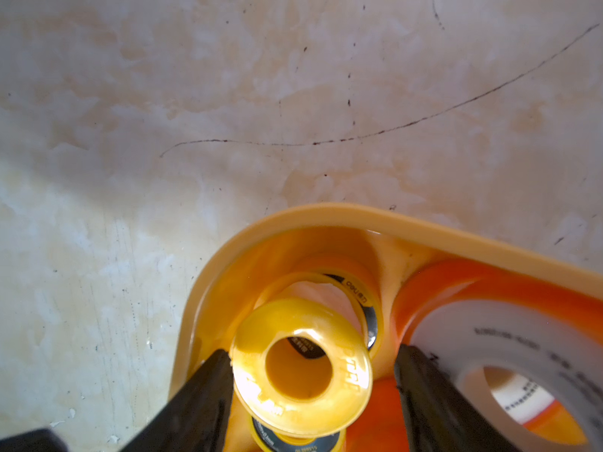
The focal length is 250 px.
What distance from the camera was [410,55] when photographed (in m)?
0.12

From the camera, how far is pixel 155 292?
0.542 ft

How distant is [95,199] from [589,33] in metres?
0.27

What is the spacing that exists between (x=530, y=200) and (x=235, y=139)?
0.500 feet

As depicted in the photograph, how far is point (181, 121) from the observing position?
0.462 feet

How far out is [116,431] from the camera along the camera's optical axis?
0.19 metres

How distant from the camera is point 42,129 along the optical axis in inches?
6.12

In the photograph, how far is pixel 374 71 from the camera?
12.0 cm

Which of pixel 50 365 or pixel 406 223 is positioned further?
pixel 50 365

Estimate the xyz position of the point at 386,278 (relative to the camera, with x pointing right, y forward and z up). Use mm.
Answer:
(46, 134, -26)

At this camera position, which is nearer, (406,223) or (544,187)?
(406,223)

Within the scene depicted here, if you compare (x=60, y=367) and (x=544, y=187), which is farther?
(x=60, y=367)

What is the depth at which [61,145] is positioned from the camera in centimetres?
15.5

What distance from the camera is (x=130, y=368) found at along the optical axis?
0.18 meters

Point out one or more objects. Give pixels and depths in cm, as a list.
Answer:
- all-yellow roll (252, 391): 9.5 cm

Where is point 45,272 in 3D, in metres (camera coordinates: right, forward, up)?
(-0.167, 0.176, -0.029)

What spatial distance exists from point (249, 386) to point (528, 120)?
162mm

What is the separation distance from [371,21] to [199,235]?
0.452 feet
